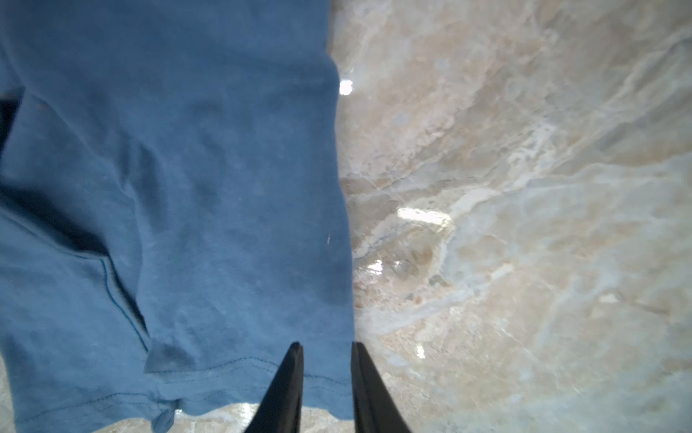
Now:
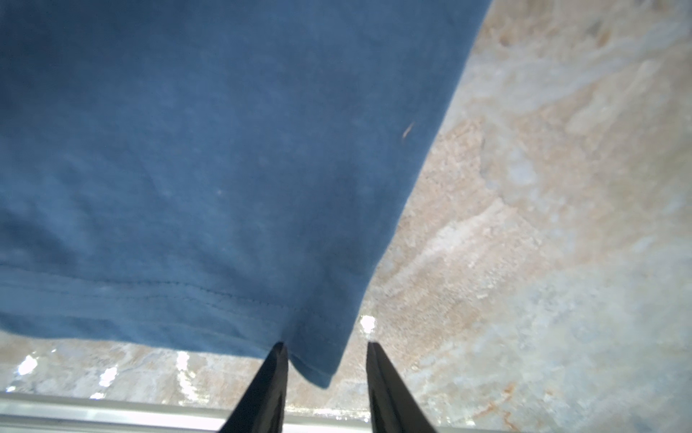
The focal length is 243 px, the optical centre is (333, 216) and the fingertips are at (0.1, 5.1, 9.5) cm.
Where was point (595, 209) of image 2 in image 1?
[461, 378]
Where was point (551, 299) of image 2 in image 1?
[456, 430]
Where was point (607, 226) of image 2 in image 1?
[476, 387]
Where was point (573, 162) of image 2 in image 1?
[430, 354]
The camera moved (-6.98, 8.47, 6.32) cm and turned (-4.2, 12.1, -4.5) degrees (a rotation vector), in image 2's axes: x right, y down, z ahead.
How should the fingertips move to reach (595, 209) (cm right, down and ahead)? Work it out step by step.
In image 1: (461, 378)
Lens distortion: small
With the camera's turn undone = (461, 378) rotated by (4.2, -12.1, 4.5) degrees = (387, 349)
Parallax in x = 387 - 595 = -208 px
Pixels from centre = 387 - 333 = 54 px
Depth = (focal length × move right - pixels from centre × move ahead) / parallax = (243 × (-6.98) - 54 × 6.32) / (-208) = (-1696.14 - 341.28) / (-208) = -2037.42 / (-208) = 9.8 cm
Right of the camera = (x - centre x) × depth / focal length = (595 - 333) × 9.8 / 243 = 10.6 cm
Down from the camera = (y - centre y) × depth / focal length = (209 - 216) × 9.8 / 243 = -0.3 cm
From the fingertips = (right, down, depth) - fingertips = (10.6, -0.3, 9.8) - (0.1, 5.1, 9.5) = (10.5, -5.4, 0.3) cm
Between the fingers? no
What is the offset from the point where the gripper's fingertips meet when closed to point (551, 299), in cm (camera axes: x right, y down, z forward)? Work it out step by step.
In image 1: (456, 430)
Lens distortion: small
With the camera's turn undone = (456, 430) rotated by (4.2, -12.1, 4.5) degrees = (378, 393)
Parallax in x = 378 - 551 = -173 px
Pixels from centre = 378 - 333 = 45 px
Depth = (focal length × move right - pixels from centre × move ahead) / parallax = (243 × (-6.98) - 45 × 6.32) / (-173) = (-1696.14 - 284.4) / (-173) = -1980.54 / (-173) = 11.4 cm
Right of the camera ≈ 10.3 cm
Down from the camera ≈ 3.6 cm
From the fingertips = (right, down, depth) - fingertips = (10.3, 3.6, 11.4) - (0.1, 5.1, 9.5) = (10.2, -1.5, 1.9) cm
Between the fingers? no
